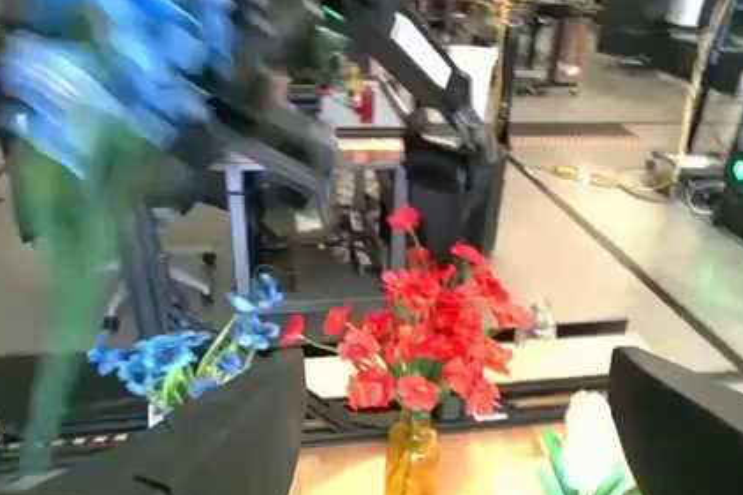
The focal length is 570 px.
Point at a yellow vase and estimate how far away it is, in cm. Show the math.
Pixel: (409, 458)
Edge pixels: (385, 458), (436, 461)
Apparent size = sqrt((436 - 385)**2 + (461 - 458)**2) = 51 px
True size ~ 6.0 cm
Depth = focal length * true size / apparent size = 570 * 6.0 / 51 = 67.1 cm
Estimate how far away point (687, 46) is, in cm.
543.4
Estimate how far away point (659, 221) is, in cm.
371.1
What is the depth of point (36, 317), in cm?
230.8
